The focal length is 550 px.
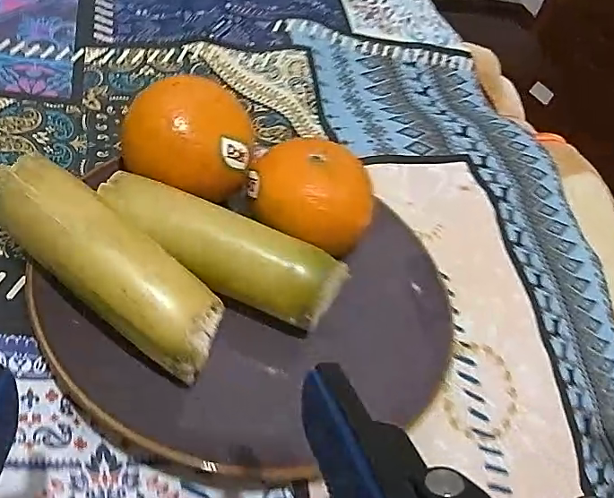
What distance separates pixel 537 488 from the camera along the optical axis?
0.249 meters

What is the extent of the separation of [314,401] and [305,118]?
0.888ft

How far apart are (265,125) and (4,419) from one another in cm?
27.0

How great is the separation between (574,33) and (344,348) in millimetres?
2105

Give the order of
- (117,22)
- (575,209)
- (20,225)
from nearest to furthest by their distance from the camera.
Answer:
(20,225), (117,22), (575,209)

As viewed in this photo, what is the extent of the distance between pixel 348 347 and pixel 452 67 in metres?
0.312

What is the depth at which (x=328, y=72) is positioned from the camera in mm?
390

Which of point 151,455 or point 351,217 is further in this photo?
point 351,217

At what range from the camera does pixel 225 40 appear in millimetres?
363

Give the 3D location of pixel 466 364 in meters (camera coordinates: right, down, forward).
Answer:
(0.085, 0.059, 0.276)

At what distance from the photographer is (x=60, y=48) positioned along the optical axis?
1.033 feet

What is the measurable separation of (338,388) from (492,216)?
0.267 meters

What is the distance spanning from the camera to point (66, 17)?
13.08 inches

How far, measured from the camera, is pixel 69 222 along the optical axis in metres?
0.194

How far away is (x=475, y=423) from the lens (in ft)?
0.847

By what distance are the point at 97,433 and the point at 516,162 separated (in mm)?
327

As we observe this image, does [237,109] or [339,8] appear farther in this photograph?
[339,8]

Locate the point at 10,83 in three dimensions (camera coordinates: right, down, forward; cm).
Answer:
(-17.2, -10.0, 28.2)

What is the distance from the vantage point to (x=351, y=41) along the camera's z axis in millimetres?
423

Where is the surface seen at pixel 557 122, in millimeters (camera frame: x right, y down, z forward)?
(873, -407, 1710)

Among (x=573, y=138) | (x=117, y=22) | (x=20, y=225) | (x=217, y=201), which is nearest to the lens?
(x=20, y=225)

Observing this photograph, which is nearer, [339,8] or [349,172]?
[349,172]

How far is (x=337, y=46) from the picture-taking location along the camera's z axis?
0.409 metres
